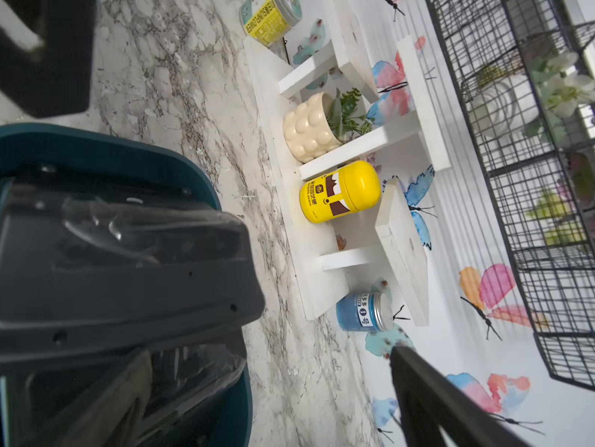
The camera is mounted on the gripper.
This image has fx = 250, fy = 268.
Prompt: How far laterally do the gripper fingers have to travel to be aligned with the white flower pot at x=311, y=140?
A. right by 3.0 inches
B. left by 3.0 inches
Response: A

Prompt: Tell me whether the white flower pot at x=311, y=140 is above or below the gripper axis in the wrist view, and how far.
Response: Up by 0.6 inches.

Prompt: Does the TCP fall short of the white flower pot at x=311, y=140 after 40 inches along its heading?
A. No
B. Yes
Response: A

